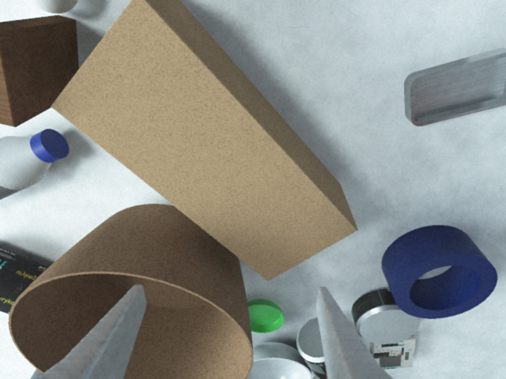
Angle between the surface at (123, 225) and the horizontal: 78 deg
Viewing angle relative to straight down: 33 deg
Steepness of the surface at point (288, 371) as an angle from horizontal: 43 deg
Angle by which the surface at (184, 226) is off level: 78 deg
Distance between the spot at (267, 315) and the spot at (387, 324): 16.4cm
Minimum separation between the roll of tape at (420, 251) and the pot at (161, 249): 17.0cm
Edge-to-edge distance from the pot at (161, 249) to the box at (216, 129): 2.4cm
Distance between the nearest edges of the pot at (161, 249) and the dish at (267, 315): 2.7cm
